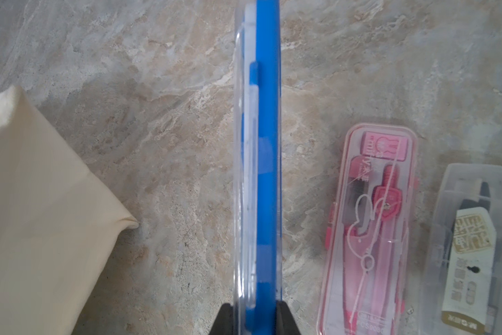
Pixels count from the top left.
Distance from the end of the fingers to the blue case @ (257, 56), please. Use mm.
roughly 93 mm
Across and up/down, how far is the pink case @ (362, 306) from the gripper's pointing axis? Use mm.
79 mm right / 63 mm down
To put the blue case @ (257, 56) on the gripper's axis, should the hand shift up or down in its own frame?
up
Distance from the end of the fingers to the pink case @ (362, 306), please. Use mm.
roughly 112 mm
